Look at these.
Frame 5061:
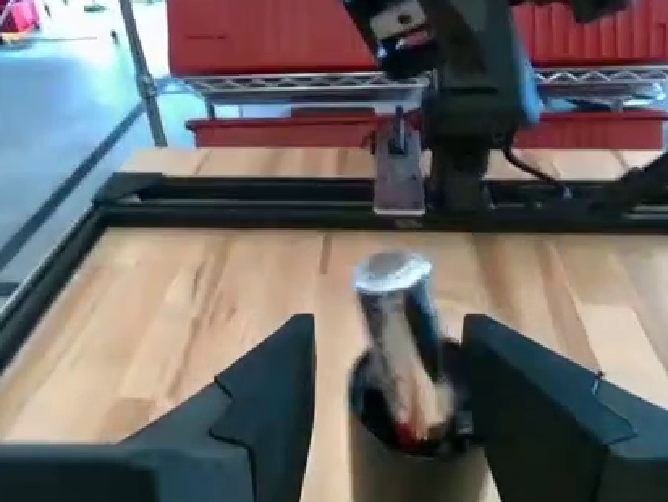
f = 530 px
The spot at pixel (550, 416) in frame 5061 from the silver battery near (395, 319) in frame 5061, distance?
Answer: Best guess: 37 mm.
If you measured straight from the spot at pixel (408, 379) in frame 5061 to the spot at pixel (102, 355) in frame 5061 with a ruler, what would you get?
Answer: Somewhere around 356 mm.
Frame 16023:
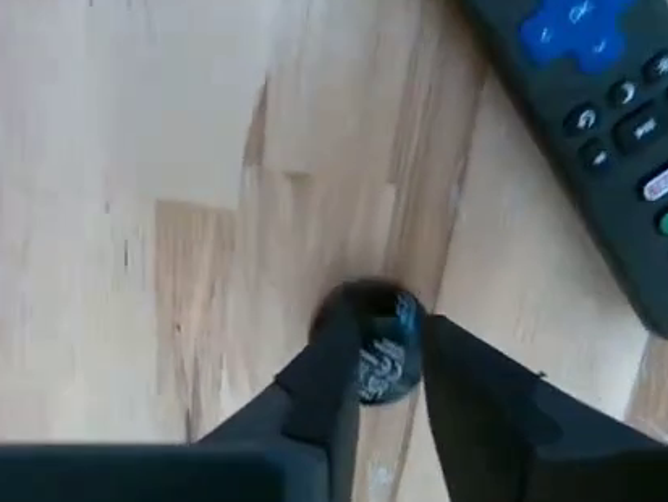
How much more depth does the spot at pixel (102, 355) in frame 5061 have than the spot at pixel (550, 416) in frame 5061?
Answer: 334 mm.
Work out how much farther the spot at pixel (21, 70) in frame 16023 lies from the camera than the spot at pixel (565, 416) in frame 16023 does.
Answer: It's 72 mm farther away.
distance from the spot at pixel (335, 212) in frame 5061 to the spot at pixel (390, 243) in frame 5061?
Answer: Somewhere around 64 mm.
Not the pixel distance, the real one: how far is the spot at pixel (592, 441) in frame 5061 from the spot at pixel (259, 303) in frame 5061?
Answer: Straight line: 396 mm.
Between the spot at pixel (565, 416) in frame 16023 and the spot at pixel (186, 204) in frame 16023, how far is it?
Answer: I'd say 112 mm.
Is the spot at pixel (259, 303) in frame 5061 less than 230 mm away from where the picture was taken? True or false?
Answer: False.
